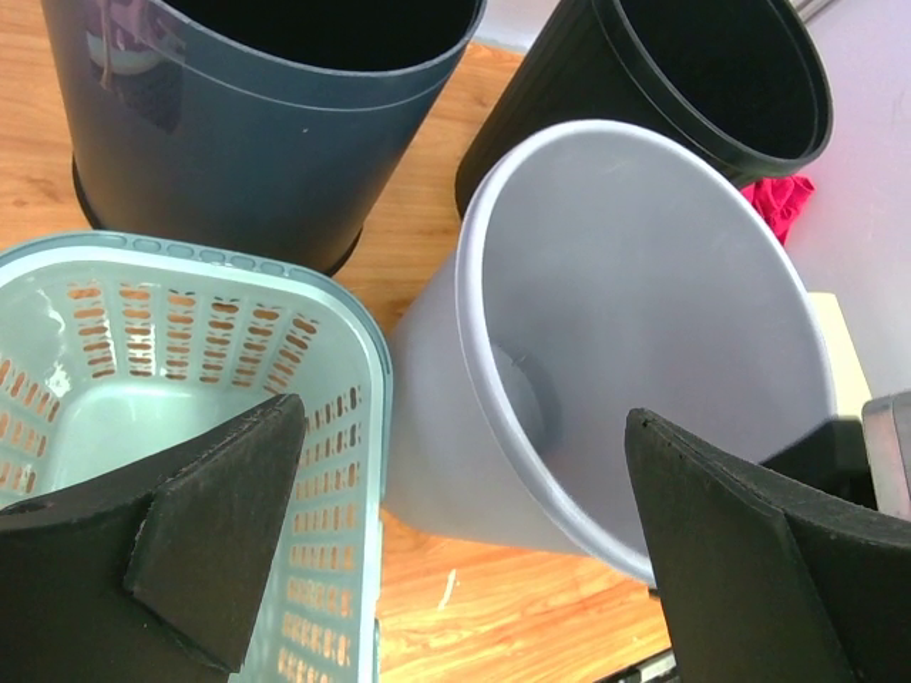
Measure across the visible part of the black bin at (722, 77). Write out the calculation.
Actual size: about 27.4 cm
Opposite edges: (494, 109), (824, 75)
Apparent size = sqrt((824 - 494)^2 + (109 - 75)^2) = 332 px
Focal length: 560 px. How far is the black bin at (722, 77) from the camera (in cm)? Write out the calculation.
Depth = focal length * actual size / apparent size = 560 * 27.4 / 332 = 46.2 cm
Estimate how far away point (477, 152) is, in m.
0.542
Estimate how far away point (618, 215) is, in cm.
36.8
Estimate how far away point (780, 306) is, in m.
0.346
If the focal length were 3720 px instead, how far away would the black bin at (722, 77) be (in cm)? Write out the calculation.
Depth = focal length * actual size / apparent size = 3720 * 27.4 / 332 = 307.0 cm
